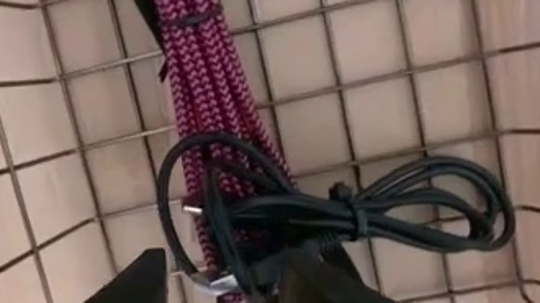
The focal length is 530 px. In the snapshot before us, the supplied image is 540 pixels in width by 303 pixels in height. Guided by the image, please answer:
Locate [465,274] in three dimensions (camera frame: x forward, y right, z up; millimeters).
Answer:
(218, 74, -48)

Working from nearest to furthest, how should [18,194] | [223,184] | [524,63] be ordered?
[223,184] < [18,194] < [524,63]

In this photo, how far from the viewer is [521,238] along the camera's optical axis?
21.8cm

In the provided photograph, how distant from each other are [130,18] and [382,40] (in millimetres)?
94

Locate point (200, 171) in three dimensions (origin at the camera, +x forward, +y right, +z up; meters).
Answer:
(0.167, -0.022, -0.006)

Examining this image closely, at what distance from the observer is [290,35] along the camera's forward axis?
0.20 m

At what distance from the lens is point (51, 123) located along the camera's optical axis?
202 mm

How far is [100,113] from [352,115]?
0.10 metres

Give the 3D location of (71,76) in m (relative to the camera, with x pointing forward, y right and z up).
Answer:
(0.200, -0.077, 0.030)

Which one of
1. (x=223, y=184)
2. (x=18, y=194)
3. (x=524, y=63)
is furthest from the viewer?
(x=524, y=63)

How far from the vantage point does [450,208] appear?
0.21m

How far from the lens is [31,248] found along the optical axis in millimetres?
197

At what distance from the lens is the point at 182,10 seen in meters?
0.16

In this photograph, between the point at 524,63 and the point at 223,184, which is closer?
the point at 223,184

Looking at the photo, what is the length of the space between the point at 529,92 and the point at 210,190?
0.12m

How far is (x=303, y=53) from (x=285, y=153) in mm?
38

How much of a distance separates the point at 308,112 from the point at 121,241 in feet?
0.29

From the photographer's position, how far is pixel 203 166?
16.7 centimetres

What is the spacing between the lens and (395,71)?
208mm

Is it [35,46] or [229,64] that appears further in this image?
[35,46]

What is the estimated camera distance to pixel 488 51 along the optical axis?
208mm

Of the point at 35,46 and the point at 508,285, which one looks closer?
the point at 35,46
